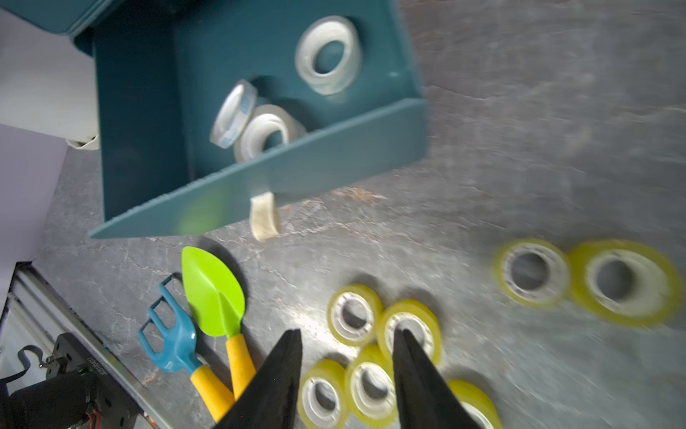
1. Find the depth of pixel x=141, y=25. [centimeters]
Approximately 17.5 centimeters
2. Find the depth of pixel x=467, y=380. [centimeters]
Approximately 18.1 centimeters
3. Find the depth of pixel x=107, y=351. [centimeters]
Approximately 33.3 centimeters
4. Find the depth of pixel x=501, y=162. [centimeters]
Approximately 18.9 centimeters
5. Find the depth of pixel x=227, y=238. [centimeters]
Approximately 27.4 centimeters
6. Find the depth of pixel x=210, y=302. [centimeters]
Approximately 26.3 centimeters
